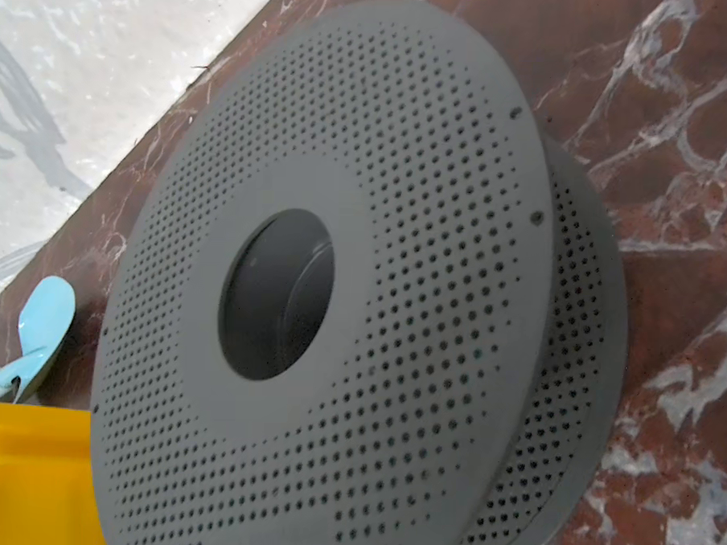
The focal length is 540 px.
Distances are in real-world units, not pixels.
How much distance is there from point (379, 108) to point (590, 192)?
0.08 meters

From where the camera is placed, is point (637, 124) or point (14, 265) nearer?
point (637, 124)

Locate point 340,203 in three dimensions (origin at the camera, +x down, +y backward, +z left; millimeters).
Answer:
(-20, -178, 6)

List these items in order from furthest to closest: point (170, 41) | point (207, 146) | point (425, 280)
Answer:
point (170, 41) → point (207, 146) → point (425, 280)

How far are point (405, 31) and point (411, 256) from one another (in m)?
0.07

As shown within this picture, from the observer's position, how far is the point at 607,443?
0.530 ft

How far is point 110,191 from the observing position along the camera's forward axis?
0.45 m

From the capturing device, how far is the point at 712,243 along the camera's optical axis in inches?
6.16

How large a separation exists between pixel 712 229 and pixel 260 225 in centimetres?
15.4

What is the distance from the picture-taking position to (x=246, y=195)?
21.2cm

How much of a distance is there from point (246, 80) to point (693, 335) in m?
0.19

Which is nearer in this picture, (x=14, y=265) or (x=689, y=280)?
(x=689, y=280)

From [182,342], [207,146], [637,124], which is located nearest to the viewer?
[637,124]

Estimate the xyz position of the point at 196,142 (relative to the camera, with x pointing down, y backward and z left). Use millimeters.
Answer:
(-50, -247, 66)

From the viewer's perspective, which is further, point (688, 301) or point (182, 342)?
point (182, 342)

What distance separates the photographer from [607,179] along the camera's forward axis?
0.19 metres

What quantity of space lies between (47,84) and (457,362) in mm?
430

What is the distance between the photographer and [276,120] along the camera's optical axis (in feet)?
0.70

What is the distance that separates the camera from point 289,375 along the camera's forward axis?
173 millimetres

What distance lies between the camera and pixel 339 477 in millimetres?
148

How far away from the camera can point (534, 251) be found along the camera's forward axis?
4.93 inches

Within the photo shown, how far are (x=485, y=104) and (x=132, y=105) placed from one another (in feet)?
1.29

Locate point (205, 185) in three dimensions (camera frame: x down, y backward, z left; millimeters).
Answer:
(-32, -231, 59)
